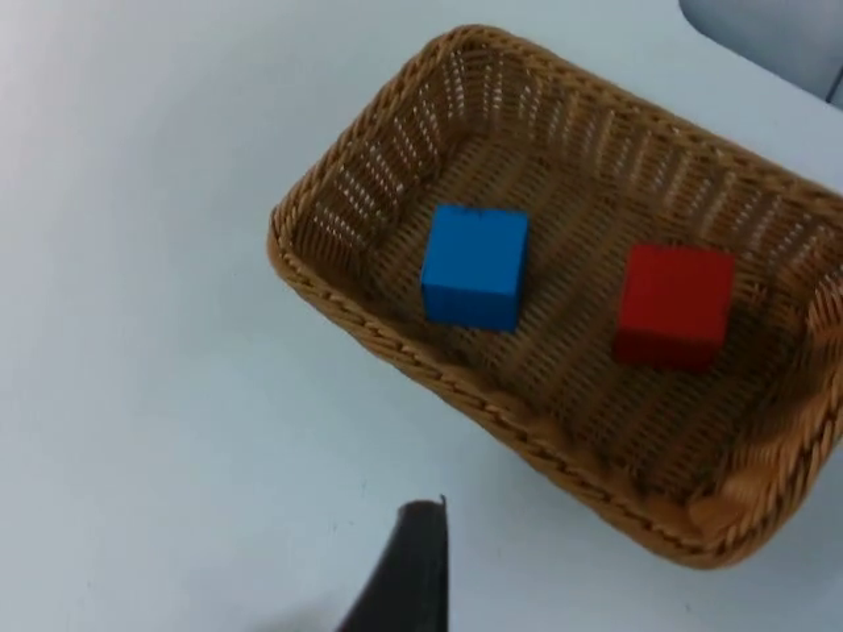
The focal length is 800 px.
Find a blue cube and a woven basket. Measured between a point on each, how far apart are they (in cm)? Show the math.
Blue cube: at (476, 256), depth ≈ 41.2 cm
Woven basket: at (698, 464), depth ≈ 40.8 cm
Offset in the image plane ≈ 15.4 cm
Depth offset = 41.2 − 40.8 = 0.4 cm
Straight-line distance = √(offset in the image plane² + depth offset²) = √(15.4² + 0.4²) = 15.4 cm
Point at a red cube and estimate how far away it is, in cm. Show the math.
Position in the image: (677, 289)
Opposite edges: (665, 367), (682, 247)
Size in pixels = √((682 − 665)² + (367 − 247)²) = 121 px
True size ≈ 6.3 cm
Depth = focal length × true size ÷ size in pixels = 800 × 6.3 ÷ 121 = 41.7 cm
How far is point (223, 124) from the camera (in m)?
0.55
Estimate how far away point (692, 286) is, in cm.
39.0
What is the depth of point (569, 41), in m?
0.53
